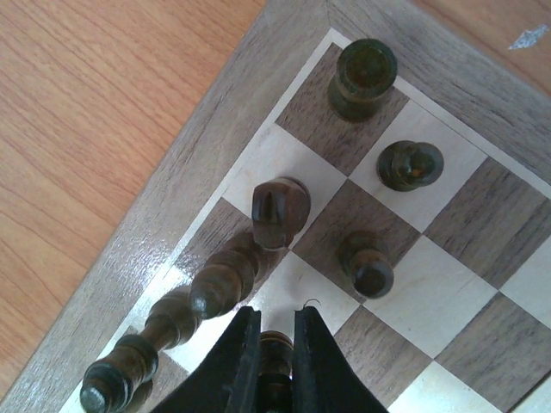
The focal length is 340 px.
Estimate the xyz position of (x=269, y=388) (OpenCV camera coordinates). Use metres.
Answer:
(-0.002, 0.046, 0.085)

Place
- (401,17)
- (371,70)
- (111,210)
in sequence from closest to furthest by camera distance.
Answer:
1. (371,70)
2. (401,17)
3. (111,210)

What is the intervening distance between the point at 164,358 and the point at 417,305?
0.305 feet

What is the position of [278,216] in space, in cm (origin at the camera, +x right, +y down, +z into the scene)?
(0.1, 0.2, 7.6)

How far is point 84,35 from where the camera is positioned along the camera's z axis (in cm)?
14.3

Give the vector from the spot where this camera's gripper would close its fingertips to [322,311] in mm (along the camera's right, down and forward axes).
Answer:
(15, 2, 20)

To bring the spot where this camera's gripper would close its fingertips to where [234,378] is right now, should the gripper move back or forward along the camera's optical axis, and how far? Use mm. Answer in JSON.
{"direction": "back", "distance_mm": 40}

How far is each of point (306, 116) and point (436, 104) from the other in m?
0.040

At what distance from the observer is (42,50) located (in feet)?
0.479

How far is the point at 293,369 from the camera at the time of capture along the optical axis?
0.090 meters

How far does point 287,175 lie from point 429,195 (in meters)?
0.045

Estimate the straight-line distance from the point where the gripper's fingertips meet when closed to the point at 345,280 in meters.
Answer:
0.030

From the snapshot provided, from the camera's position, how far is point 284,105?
0.110 metres

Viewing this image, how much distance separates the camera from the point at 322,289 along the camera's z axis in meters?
0.114

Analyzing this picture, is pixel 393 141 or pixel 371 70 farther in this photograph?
pixel 393 141

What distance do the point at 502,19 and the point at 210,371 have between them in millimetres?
147

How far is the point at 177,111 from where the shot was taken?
0.140 metres

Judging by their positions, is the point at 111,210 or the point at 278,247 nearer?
the point at 278,247

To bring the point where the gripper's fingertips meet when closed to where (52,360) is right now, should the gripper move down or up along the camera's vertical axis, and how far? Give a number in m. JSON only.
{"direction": "down", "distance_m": 0.028}

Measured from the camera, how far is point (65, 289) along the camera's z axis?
158 mm

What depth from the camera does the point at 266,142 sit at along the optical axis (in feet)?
0.367

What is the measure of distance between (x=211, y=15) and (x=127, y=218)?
8.7cm

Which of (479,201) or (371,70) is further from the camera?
(479,201)

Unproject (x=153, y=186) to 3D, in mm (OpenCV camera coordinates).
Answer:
(-43, -7, 120)

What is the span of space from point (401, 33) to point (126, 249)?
0.118 m

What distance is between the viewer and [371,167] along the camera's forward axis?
0.108 m

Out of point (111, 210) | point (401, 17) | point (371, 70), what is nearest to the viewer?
point (371, 70)
